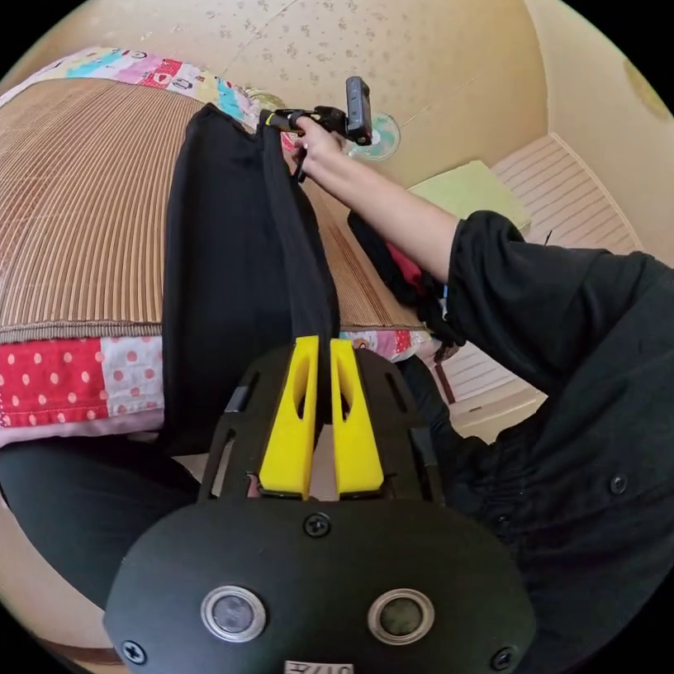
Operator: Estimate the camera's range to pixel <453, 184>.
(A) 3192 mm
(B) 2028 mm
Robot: B
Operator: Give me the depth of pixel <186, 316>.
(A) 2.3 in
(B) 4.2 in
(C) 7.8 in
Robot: C
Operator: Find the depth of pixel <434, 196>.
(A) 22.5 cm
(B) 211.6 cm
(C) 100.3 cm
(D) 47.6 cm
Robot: B
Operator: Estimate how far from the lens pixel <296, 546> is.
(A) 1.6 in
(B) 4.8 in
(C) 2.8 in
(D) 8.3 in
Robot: A
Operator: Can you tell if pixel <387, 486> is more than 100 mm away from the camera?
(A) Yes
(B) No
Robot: B
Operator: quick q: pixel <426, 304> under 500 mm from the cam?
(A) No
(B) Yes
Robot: A
